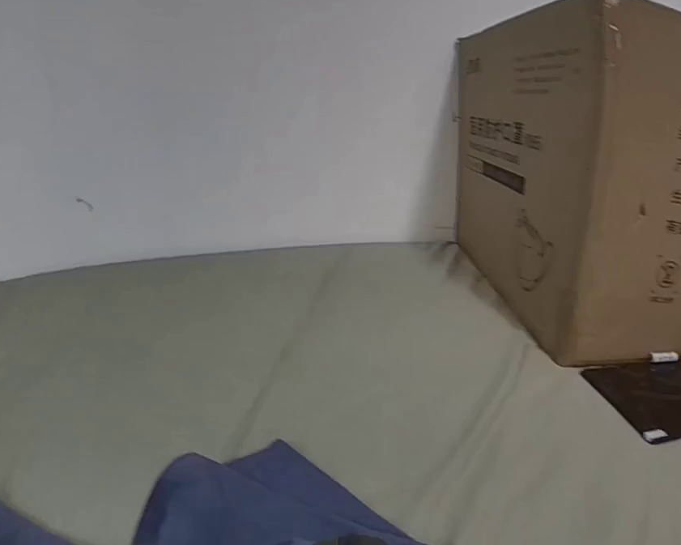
How far would I have to move to get from the point at column 145, row 241 to the point at column 134, row 206 in a straight line (mm)? Number only. Answer: 93
How far would I have to move to get from the point at column 109, row 408 to the point at column 144, row 532 in a straight line (mm)? Number only. Answer: 228
How far would I have to move to get from the point at column 206, row 94 to the point at column 200, row 542 in a straight line (mm)? Number only. Answer: 950
Does the point at column 200, row 542 lie beyond 810mm of the camera? Answer: No
Out of the point at column 144, row 532 and the point at column 145, row 241, which is closer in? Answer: point at column 144, row 532
Depth ordering question: the point at column 109, row 408 in front of the point at column 134, row 206 relative to the camera? Answer: Yes
What distance separates the point at column 206, row 94 from the camera (mm)? Number only. Answer: 1001
